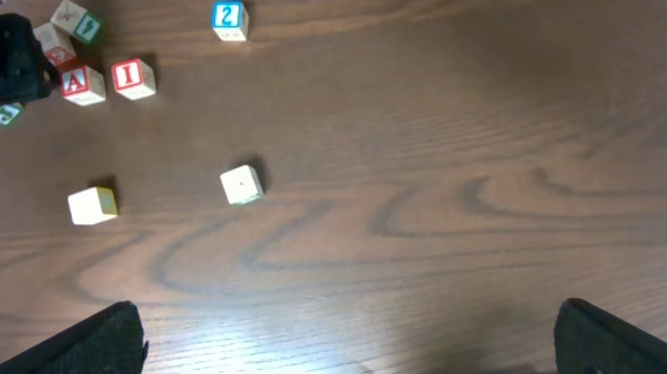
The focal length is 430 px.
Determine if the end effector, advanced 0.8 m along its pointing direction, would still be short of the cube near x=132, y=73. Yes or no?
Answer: No
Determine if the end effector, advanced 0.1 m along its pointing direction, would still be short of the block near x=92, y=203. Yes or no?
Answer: Yes
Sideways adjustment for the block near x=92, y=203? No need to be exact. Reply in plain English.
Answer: That's 0.25 m left.
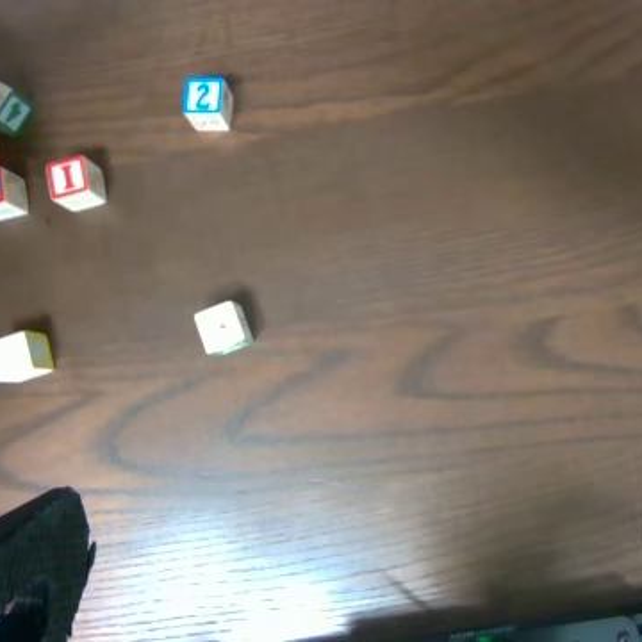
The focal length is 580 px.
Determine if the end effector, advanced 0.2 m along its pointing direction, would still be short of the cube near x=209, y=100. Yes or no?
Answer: Yes
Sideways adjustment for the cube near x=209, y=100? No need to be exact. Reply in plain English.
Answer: That's 0.12 m left.
